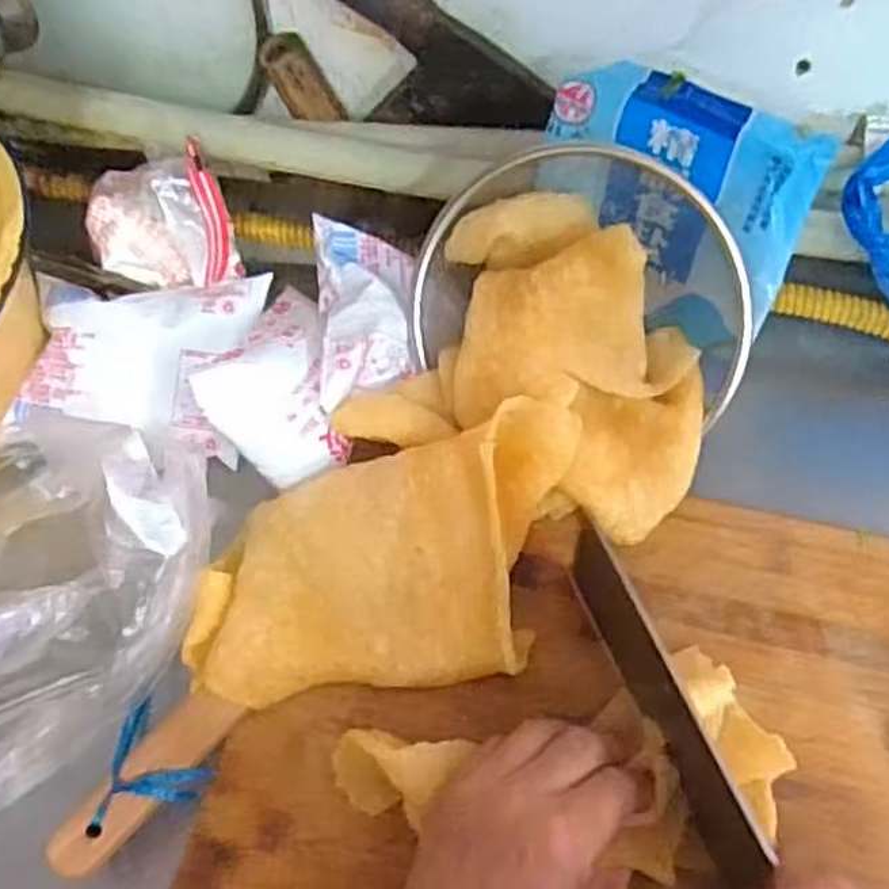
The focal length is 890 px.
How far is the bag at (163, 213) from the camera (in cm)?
52.0
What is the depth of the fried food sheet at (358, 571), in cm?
43.5
